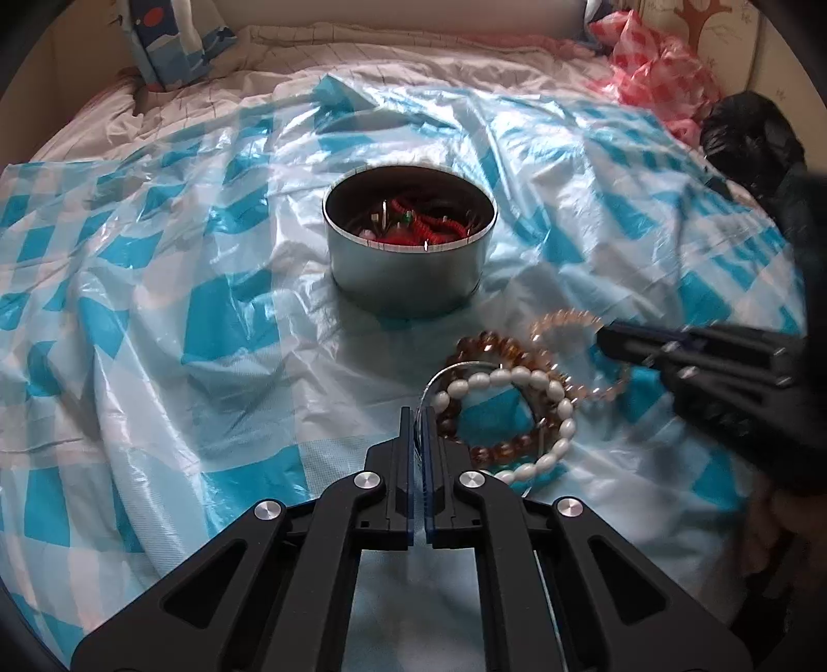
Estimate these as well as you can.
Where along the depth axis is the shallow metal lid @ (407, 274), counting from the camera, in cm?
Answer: Roughly 15.1 centimeters.
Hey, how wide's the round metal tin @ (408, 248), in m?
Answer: Roughly 0.084 meters.
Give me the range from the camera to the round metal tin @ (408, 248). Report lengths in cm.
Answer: The round metal tin @ (408, 248) sits about 14.0 centimeters away.
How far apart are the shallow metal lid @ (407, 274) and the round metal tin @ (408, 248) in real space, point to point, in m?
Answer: About 0.015 meters.
